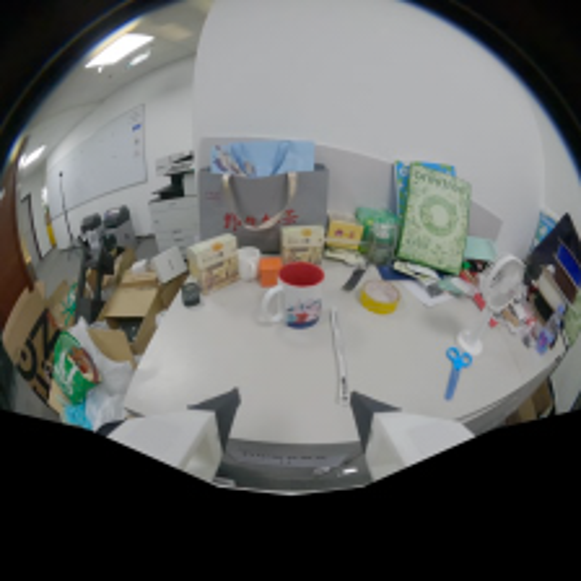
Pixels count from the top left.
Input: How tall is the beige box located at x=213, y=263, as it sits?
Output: Approx. 11.0 cm
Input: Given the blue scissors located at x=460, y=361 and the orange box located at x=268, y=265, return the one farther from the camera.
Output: The orange box
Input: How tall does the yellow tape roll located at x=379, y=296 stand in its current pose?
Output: Approx. 3.2 cm
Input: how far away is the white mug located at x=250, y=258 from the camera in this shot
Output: Approx. 50.2 cm
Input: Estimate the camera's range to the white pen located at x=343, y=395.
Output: Approx. 29.1 cm
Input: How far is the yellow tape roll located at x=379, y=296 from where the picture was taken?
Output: Approx. 47.6 cm
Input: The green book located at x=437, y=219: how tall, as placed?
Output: Approx. 27.5 cm
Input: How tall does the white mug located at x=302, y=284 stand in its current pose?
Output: Approx. 9.0 cm
